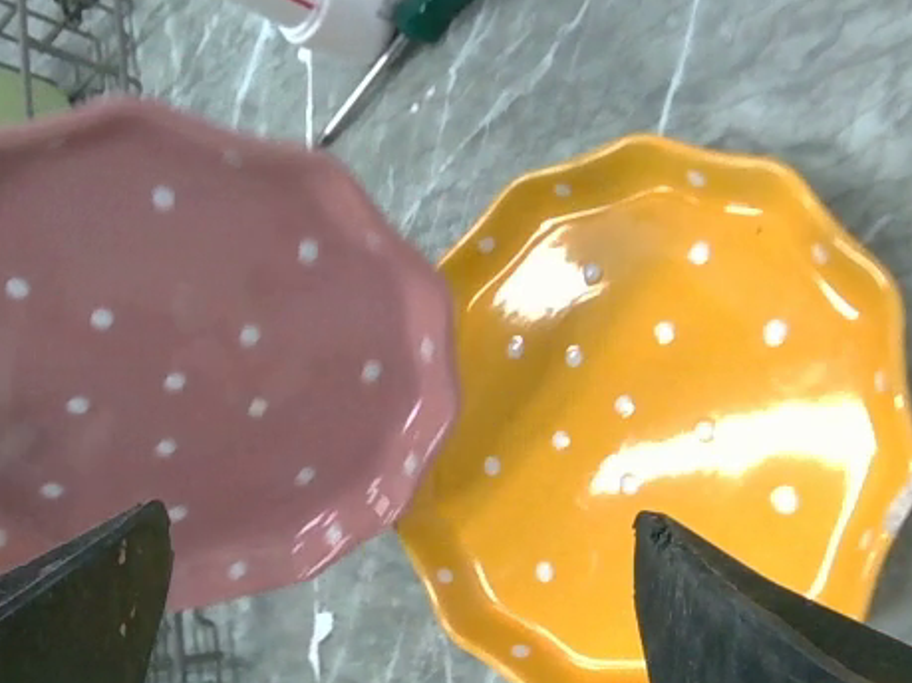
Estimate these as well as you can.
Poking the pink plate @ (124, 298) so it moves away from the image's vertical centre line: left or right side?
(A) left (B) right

(B)

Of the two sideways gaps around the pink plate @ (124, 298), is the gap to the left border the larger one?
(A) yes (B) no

(B)

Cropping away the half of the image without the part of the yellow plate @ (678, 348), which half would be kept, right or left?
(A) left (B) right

(B)

